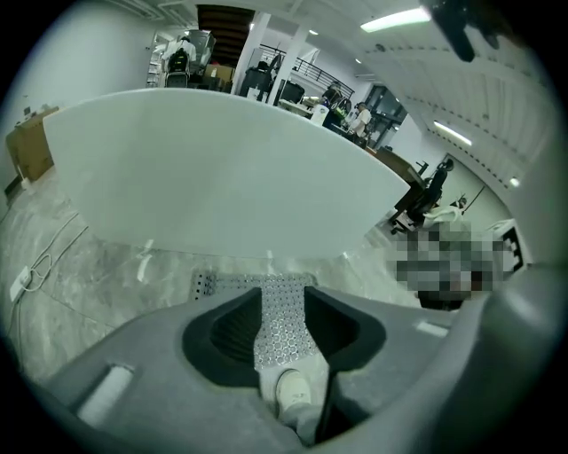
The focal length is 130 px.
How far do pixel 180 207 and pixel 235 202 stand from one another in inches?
6.62

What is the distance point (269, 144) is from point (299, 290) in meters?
0.56

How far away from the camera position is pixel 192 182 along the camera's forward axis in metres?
0.29

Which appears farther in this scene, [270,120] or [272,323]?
[272,323]

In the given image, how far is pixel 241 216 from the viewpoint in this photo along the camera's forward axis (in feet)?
1.36

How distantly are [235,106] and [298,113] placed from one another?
3.13m

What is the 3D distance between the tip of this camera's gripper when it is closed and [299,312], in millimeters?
494

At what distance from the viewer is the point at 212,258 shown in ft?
1.72

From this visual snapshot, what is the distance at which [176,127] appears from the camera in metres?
0.19

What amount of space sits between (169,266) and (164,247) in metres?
0.08

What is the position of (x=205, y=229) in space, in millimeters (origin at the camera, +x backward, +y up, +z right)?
(-419, -20, -266)

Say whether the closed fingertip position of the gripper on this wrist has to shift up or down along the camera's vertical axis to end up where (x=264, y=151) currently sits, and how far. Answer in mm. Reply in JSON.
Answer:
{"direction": "up", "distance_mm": 216}

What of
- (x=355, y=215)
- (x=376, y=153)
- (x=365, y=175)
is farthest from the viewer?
(x=376, y=153)

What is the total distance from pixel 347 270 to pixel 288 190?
659mm

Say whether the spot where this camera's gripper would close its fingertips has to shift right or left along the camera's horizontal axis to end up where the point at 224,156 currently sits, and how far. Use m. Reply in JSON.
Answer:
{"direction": "left", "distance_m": 0.139}

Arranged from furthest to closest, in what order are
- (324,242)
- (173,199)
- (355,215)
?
(324,242) > (355,215) > (173,199)

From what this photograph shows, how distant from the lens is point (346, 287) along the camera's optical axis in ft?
2.17

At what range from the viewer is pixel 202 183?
0.30 m

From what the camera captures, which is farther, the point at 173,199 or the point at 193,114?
the point at 173,199

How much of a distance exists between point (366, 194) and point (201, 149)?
520mm

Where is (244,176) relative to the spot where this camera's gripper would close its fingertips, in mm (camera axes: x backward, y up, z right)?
(-205, 171, -105)

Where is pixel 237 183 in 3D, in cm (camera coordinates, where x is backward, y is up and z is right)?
(-32.5, 10.3, -11.8)

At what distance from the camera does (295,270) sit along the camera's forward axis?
63.2cm

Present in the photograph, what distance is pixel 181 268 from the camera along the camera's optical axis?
44.0 centimetres

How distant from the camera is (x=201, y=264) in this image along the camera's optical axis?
0.48m

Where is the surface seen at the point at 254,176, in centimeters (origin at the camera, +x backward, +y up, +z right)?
(-32.2, 11.7, -7.3)

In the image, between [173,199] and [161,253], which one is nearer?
[173,199]
